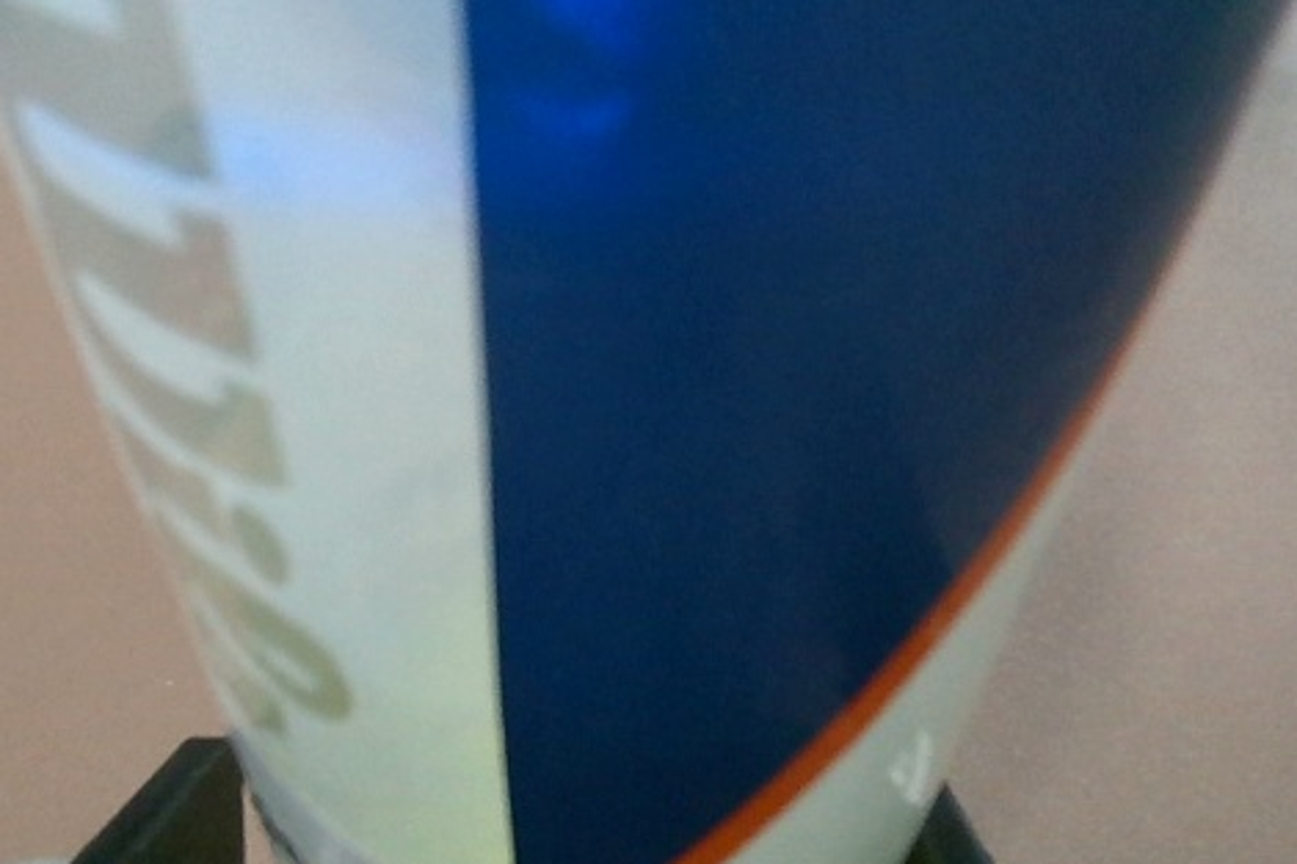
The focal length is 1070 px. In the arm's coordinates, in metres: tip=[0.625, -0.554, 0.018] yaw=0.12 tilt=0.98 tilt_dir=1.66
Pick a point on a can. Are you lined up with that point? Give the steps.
Can: at (647, 343)
Going straight down, the gripper lands at: (560, 861)
Gap right in the picture ~ 0.007 m
Gap up in the picture ~ -0.042 m (measured in the arm's xy plane; from this camera angle, the point appears above the landing spot)
Picture right, in the arm's axes = (cos(yaw), sin(yaw)) = (cos(0.12), sin(0.12)) = (0.993, 0.120)
Picture up, in the arm's axes = (-sin(yaw), cos(yaw)) = (-0.120, 0.993)
Move = gap right * picture right + gap up * picture up = 0.007 * (0.993, 0.120) + (-0.042) * (-0.120, 0.993) = (0.012, -0.041) m
Goal = tip + move = (0.625, -0.554) + (0.012, -0.041) = (0.637, -0.595) m
Distance to move = sqrt(0.012**2 + (-0.041)**2) = 0.043 m
Lined up (within 0.02 m)? 0.043 >= 0.02, so no
